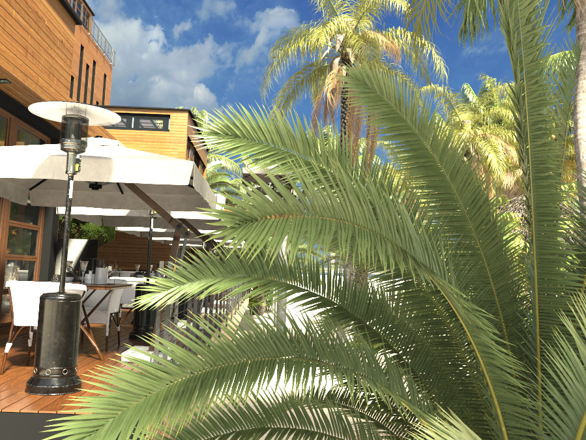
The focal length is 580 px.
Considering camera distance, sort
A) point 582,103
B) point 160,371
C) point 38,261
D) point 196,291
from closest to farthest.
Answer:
point 160,371 < point 196,291 < point 38,261 < point 582,103

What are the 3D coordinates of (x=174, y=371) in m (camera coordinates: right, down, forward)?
(-0.53, 0.67, 2.57)

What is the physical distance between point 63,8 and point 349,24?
13042 millimetres

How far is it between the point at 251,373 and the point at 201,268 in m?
1.52

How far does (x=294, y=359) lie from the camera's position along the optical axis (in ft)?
9.22

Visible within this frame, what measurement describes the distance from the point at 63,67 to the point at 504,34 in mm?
7370

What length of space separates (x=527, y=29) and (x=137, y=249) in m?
20.7

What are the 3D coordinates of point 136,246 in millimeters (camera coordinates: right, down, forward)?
(-5943, 990, 21825)

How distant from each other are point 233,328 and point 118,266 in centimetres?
2002

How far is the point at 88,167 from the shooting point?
495 centimetres

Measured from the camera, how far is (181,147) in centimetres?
2224

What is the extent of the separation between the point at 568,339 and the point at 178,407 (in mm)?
2039

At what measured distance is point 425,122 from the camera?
4039 millimetres

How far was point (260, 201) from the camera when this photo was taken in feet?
6.67

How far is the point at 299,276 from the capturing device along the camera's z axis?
3871mm

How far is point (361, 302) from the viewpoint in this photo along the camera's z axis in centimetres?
381

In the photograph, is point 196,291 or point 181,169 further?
point 181,169

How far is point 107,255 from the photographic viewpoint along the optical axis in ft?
71.3

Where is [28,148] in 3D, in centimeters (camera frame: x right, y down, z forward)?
(-252, -68, 542)

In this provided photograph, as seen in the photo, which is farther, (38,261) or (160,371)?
(38,261)

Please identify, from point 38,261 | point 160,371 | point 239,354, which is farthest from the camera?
point 38,261

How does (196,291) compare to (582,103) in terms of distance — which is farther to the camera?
(582,103)

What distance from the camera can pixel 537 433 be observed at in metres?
3.06
